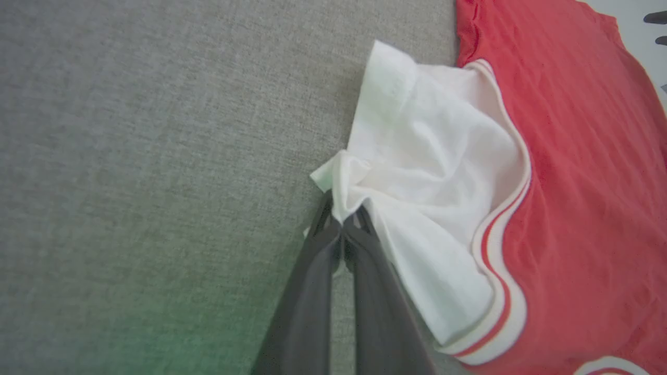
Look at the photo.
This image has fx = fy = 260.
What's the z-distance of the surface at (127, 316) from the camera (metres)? 0.079 metres
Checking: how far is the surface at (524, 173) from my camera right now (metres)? 0.141 metres
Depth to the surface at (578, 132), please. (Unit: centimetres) 19.5 centimetres
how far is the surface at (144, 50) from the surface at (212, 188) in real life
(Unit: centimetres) 5.9 centimetres
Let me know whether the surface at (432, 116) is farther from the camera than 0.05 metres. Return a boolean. True
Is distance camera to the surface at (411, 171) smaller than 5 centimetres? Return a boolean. False
